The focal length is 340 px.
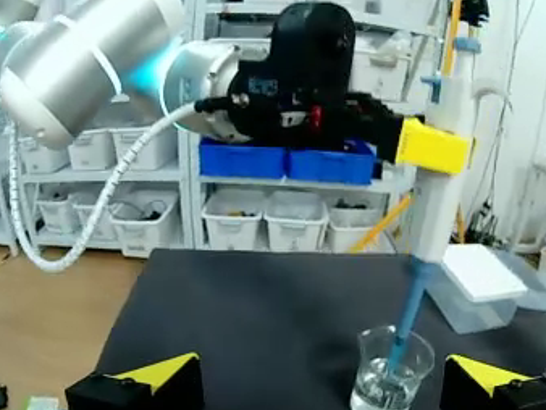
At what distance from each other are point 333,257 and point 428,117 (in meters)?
0.39

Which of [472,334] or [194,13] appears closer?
[472,334]

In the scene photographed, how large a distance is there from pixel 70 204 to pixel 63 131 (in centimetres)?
194.3

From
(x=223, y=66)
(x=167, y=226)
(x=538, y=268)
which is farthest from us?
(x=538, y=268)

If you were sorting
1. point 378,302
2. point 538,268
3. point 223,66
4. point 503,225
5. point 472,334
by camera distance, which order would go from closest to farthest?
point 223,66
point 472,334
point 378,302
point 538,268
point 503,225

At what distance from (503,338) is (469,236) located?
2253mm

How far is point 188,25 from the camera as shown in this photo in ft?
4.62

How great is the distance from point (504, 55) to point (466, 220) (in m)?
1.31

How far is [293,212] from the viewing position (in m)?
2.05

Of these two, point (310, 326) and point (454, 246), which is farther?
point (454, 246)

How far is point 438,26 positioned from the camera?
52.75 inches

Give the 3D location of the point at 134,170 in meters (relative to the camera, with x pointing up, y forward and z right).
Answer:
(0.196, 1.717, -0.741)

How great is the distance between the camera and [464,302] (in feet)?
1.20

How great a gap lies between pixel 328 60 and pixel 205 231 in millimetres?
1697

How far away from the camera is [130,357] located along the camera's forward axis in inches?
13.06

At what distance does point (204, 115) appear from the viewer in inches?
11.16

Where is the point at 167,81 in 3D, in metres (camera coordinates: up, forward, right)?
(0.122, 0.311, -0.107)

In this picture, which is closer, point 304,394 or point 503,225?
point 304,394

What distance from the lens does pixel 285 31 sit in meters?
0.21

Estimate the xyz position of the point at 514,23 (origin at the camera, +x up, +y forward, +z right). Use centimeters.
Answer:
(139.2, 174.5, 164.8)

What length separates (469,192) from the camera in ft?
7.32

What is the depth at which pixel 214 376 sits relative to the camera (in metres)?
0.32

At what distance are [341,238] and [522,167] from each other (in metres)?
1.69
